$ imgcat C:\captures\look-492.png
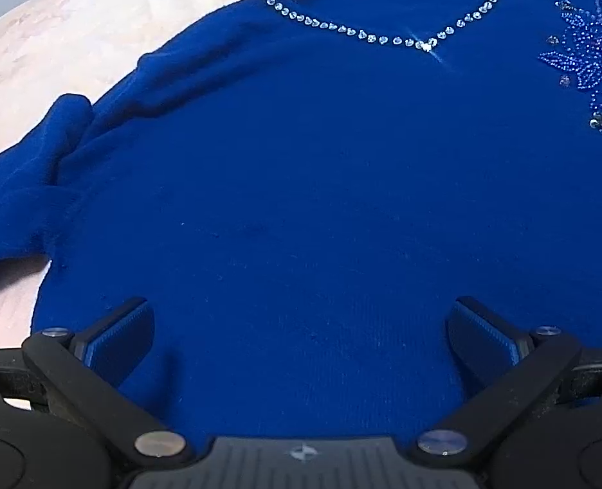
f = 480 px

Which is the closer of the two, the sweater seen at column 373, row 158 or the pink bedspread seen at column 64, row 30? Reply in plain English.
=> Should be the sweater.
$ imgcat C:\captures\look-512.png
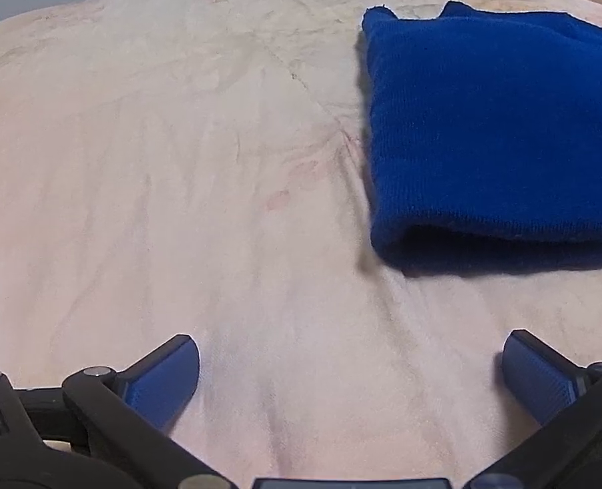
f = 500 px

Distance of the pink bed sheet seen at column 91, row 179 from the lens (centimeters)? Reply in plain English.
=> About 23 cm.
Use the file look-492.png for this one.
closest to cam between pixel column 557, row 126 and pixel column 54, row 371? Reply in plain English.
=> That's pixel column 54, row 371.
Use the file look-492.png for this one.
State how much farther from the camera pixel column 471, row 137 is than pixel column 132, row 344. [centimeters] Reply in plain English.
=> Depth difference is 6 cm.
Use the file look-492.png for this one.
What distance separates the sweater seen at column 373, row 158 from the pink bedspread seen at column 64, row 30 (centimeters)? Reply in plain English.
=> Estimated: 40 cm.
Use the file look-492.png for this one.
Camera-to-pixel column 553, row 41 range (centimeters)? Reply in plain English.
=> The camera is 20 cm from pixel column 553, row 41.
